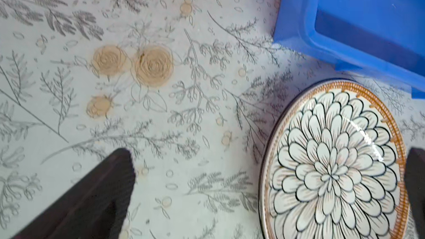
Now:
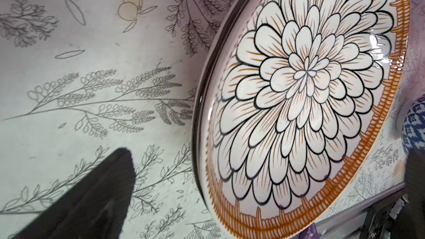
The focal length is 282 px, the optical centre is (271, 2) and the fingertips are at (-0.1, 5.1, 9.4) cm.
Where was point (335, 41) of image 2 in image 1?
[348, 152]
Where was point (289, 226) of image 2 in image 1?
out of view
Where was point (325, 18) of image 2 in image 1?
[336, 136]
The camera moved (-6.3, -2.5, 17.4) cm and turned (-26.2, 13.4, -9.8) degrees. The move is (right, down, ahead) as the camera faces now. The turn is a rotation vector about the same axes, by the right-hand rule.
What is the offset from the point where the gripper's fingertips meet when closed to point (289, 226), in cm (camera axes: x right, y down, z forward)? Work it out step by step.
Match in image 1: out of view, so can't triangulate
Estimated depth ≈ 19.7 cm
Right of the camera ≈ 1.3 cm
Down from the camera ≈ 14.6 cm
From the fingertips = (right, down, depth) − fingertips = (1.3, 14.6, 19.7) − (-0.1, 5.1, 9.4) = (1.4, 9.5, 10.3) cm
Would closing now pinch that exact spot? no
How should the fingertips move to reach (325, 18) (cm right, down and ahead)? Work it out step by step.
Match in image 1: (336, 136)
Lens distortion: small
With the camera's turn undone = (336, 136) rotated by (26.2, -13.4, 9.8) degrees = (255, 0)
Parallax in x = 255 − 325 = -70 px
Pixels from centre = 255 − 271 = -16 px
Depth = (focal length × move right − pixels from centre × move ahead) ÷ parallax = (282 × (-6.3) − (-16) × 17.4) ÷ (-70) = (-1776.6 − (-278.4)) ÷ (-70) = -1498.2 ÷ (-70) = 21.4 cm
Right of the camera = (x − centre x) × depth ÷ focal length = (325 − 271) × 21.4 ÷ 282 = 4.1 cm
Down from the camera = (y − centre y) × depth ÷ focal length = (18 − 2) × 21.4 ÷ 282 = 1.2 cm
From the fingertips = (right, down, depth) − fingertips = (4.1, 1.2, 21.4) − (-0.1, 5.1, 9.4) = (4.2, -3.9, 12.0) cm
Would closing now pinch that exact spot? no
